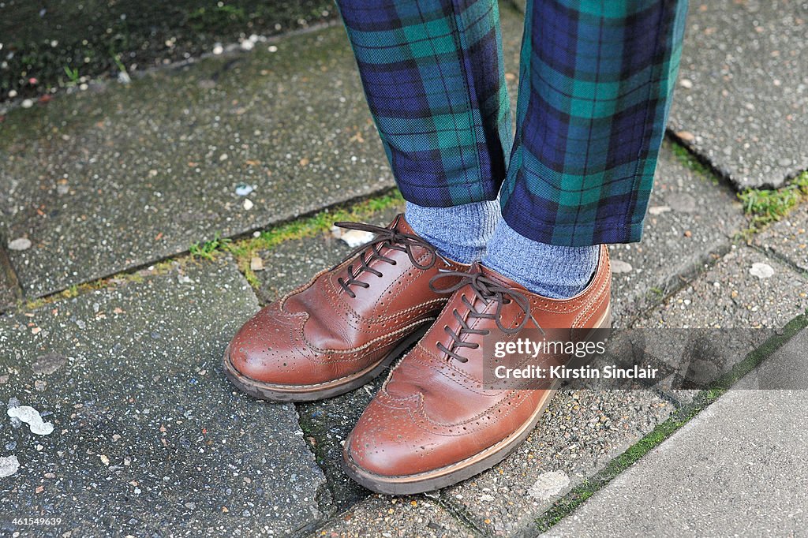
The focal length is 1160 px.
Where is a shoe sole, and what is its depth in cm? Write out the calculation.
Position in the image: (463, 465)
Opposite edges: (378, 492), (611, 325)
Apparent size = √((611 - 378)² + (492 - 325)²) = 287 px
Real size ≈ 24.1 cm
Distance from the camera = focal length × real size / apparent size = 1160 × 24.1 / 287 = 97.4 cm
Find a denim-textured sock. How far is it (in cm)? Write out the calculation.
Position in the image: (540, 263)
Opposite edges: (488, 248), (592, 277)
Apparent size = √((592 - 488)² + (277 - 248)²) = 108 px
Real size ≈ 9.3 cm
Distance from the camera = focal length × real size / apparent size = 1160 × 9.3 / 108 = 99.9 cm
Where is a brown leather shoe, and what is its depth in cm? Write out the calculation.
Position in the image: (452, 390)
Opposite edges: (365, 486), (603, 246)
Apparent size = √((603 - 365)² + (486 - 246)²) = 338 px
Real size ≈ 29.1 cm
Distance from the camera = focal length × real size / apparent size = 1160 × 29.1 / 338 = 99.9 cm
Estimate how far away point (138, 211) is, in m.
1.27
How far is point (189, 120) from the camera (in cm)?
140.3
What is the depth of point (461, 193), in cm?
99.6
